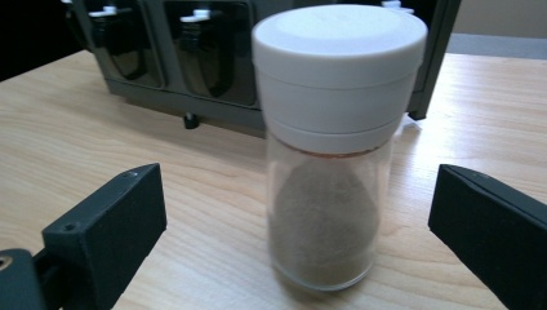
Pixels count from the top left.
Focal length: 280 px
How far is the surface at x=32, y=209 to the surface at x=102, y=199 (centimetres)? Digits only. -> 23.1
How far does the camera sit from the surface at x=301, y=67 (centimetres)? Digits only. -> 9.8
From where the camera stands, is the surface at x=32, y=209 or the surface at x=21, y=83 closer? -> surface at x=32, y=209
Which is nearest the camera out of the surface at x=235, y=288 and the surface at x=230, y=218? -> surface at x=235, y=288
Depth reading at the surface at x=102, y=199 (centimetres)? Digits only. -> 7.0
Work out how far the surface at x=497, y=173 is from the camera's viewpoint. Use centimetres. Digits only. -> 22.8
how far away is the surface at x=21, y=83 from the surface at x=230, y=218
Use centimetres. Digits only. -> 51.7
